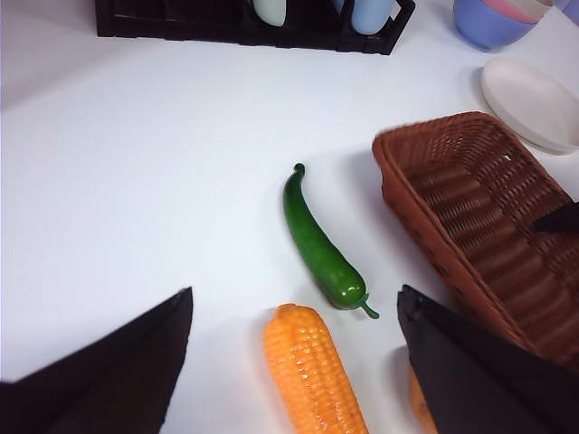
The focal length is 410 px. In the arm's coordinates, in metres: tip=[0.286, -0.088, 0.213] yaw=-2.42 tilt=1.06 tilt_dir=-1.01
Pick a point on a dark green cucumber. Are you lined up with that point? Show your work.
Dark green cucumber: at (318, 248)
Going straight down, the gripper lands at: (215, 431)
Error right in the picture: about 0.066 m
Error up in the picture: about 0.137 m
Picture right, in the arm's axes = (cos(yaw), sin(yaw)) = (cos(-2.42), sin(-2.42)) = (-0.751, -0.661)
Picture up, in the arm's axes = (-sin(yaw), cos(yaw)) = (0.661, -0.751)
Move = error right * picture right + error up * picture up = 0.066 * (-0.751, -0.661) + 0.137 * (0.661, -0.751) = (0.041, -0.147) m
New position = tip + move = (0.286, -0.088) + (0.041, -0.147) = (0.327, -0.235) m
Length of the move = sqrt(0.041^2 + (-0.147)^2) = 0.153 m
Lined up (within 0.02 m)? 0.153 >= 0.02, so no
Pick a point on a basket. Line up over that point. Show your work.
Basket: at (479, 218)
Going straight down, the gripper lands at: (215, 431)
Error right in the picture: about 0.253 m
Error up in the picture: about 0.216 m
Picture right, in the arm's axes = (cos(yaw), sin(yaw)) = (cos(-2.42), sin(-2.42)) = (-0.751, -0.661)
Picture up, in the arm's axes = (-sin(yaw), cos(yaw)) = (0.661, -0.751)
Move = error right * picture right + error up * picture up = 0.253 * (-0.751, -0.661) + 0.216 * (0.661, -0.751) = (-0.047, -0.329) m
New position = tip + move = (0.286, -0.088) + (-0.047, -0.329) = (0.239, -0.417) m
Length of the move = sqrt((-0.047)^2 + (-0.329)^2) = 0.332 m
Lined up before moving (within 0.02 m)? 0.332 >= 0.02, so no
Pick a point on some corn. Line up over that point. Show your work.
Corn: at (313, 370)
Going straight down, the gripper lands at: (215, 431)
Error right in the picture: about 0.053 m
Error up in the picture: about 0.029 m
Picture right, in the arm's axes = (cos(yaw), sin(yaw)) = (cos(-2.42), sin(-2.42)) = (-0.751, -0.661)
Picture up, in the arm's axes = (-sin(yaw), cos(yaw)) = (0.661, -0.751)
Move = error right * picture right + error up * picture up = 0.053 * (-0.751, -0.661) + 0.029 * (0.661, -0.751) = (-0.021, -0.057) m
New position = tip + move = (0.286, -0.088) + (-0.021, -0.057) = (0.265, -0.145) m
Length of the move = sqrt((-0.021)^2 + (-0.057)^2) = 0.061 m
Lined up before moving (within 0.02 m)? 0.061 >= 0.02, so no
